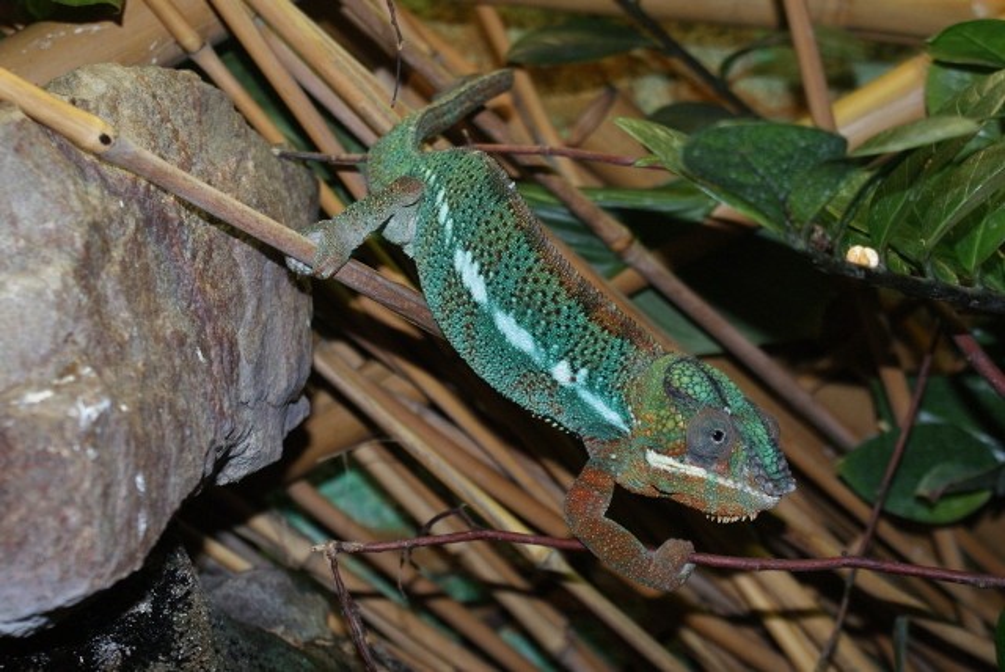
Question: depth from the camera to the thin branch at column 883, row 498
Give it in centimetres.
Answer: 66.8 cm

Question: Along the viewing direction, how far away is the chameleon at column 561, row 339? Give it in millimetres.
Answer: 529 mm

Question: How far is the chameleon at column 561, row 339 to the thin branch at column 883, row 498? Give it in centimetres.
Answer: 21.1 cm

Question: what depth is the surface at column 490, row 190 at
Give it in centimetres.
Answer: 53.9 cm

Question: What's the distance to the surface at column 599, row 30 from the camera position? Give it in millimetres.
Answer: 723 mm

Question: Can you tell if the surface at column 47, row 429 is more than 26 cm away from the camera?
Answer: yes

